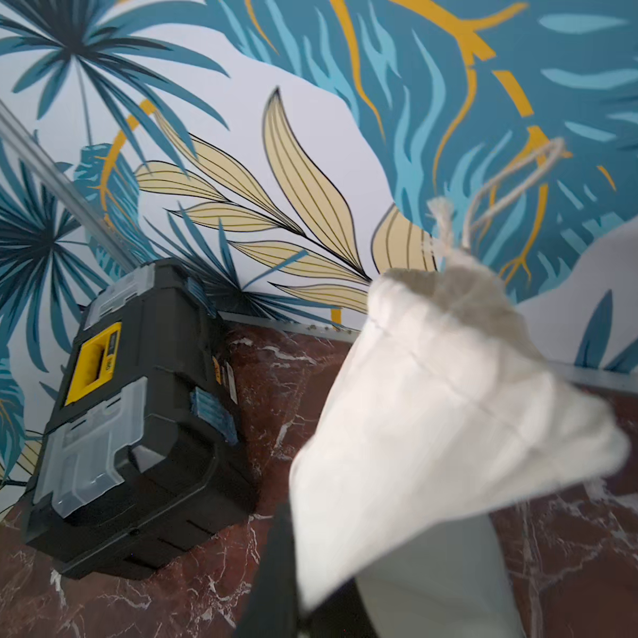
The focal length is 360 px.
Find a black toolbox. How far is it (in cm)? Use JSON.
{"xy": [141, 481], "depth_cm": 34.7}
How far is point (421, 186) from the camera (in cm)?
35.8
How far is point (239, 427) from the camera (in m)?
0.499
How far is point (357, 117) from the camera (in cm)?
34.1
